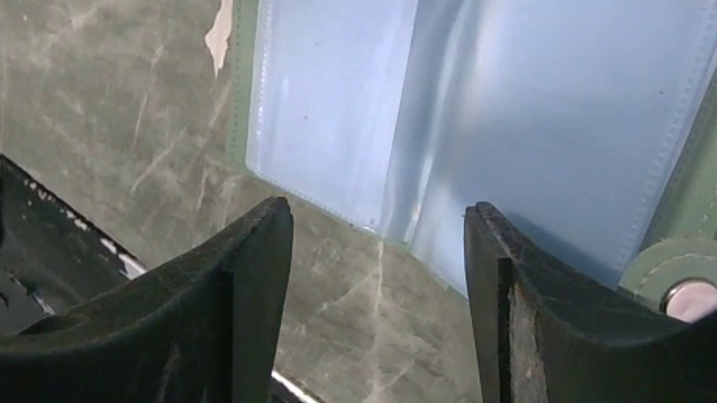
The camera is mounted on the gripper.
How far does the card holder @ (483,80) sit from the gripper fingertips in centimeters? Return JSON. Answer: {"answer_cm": 4.2}
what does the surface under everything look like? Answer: it's a grey-green surface with pale, marble-like veins and a few worn spots.
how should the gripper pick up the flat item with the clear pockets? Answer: pinch it gently by an edge so the clear plastic doesn't get creased or torn.
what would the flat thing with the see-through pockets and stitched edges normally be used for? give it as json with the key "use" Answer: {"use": "holding and protecting cards, papers or other small flat items"}
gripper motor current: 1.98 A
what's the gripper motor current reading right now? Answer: the gripper motor current is 1.98 A.
